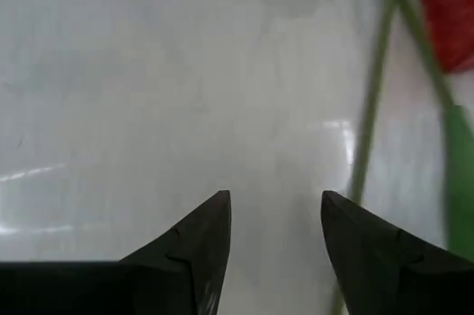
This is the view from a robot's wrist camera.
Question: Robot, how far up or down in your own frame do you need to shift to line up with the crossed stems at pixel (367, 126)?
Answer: Up: 2.0 cm.

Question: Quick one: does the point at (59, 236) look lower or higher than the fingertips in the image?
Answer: Lower.

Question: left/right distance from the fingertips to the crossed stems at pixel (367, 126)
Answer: Right: 4.5 cm.

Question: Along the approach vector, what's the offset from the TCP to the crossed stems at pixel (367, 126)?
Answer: 3.8 cm.

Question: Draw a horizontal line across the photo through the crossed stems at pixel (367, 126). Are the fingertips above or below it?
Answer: Below.

